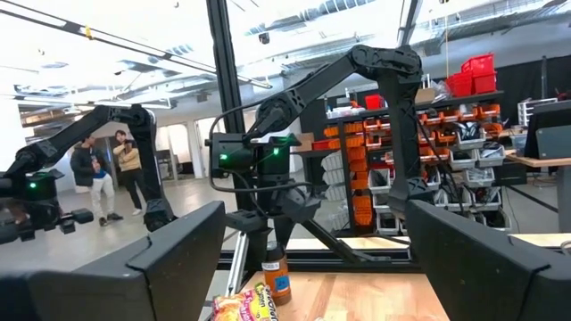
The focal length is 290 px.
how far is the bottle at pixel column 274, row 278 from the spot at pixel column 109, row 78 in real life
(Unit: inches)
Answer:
approximately 214.6 in
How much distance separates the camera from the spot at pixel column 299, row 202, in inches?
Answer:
approximately 18.5 in
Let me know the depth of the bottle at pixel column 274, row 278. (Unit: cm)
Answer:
approximately 51.6 cm
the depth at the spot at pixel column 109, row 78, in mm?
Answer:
approximately 4796 mm
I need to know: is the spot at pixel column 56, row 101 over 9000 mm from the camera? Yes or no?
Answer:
no
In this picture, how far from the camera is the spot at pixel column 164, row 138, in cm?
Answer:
approximately 506.6 cm
